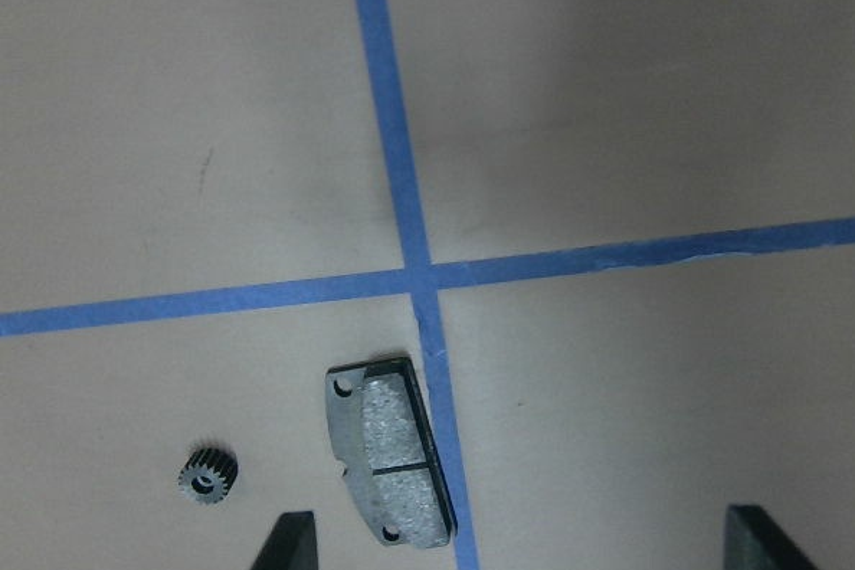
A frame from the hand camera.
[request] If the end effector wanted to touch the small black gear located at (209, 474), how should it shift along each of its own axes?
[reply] left by 12.0cm, down by 3.5cm, forward by 11.4cm
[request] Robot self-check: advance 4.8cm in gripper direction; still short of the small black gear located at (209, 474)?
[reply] yes
